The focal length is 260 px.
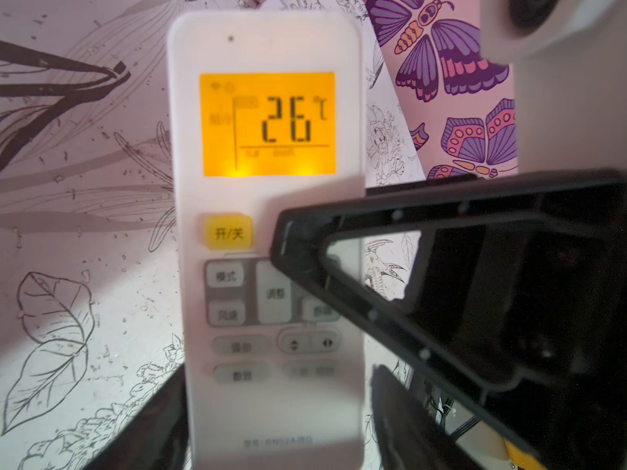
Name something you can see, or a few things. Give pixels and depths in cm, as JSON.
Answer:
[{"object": "white remote control", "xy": [267, 122], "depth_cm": 6.7}]

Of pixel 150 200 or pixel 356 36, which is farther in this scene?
pixel 150 200

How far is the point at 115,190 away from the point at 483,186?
0.179m

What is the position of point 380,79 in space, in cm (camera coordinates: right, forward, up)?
(11.2, 46.9, 25.2)

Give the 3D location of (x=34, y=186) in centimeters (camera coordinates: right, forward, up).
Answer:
(-14.4, 12.0, 2.3)

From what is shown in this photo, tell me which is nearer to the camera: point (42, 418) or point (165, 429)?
point (165, 429)

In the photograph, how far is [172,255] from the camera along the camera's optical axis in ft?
0.551

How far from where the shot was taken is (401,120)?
0.513 metres

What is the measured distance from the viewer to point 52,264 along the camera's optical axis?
122mm

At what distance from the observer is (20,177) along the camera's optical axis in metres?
0.116

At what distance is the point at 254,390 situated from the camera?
0.249 feet

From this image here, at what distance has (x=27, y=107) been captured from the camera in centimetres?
12.0

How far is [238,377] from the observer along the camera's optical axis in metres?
0.075

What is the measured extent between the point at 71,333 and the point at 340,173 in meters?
0.156

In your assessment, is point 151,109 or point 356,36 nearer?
point 356,36

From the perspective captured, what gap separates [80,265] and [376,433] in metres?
0.160

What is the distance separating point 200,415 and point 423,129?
0.623 m

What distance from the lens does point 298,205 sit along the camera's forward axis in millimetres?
72
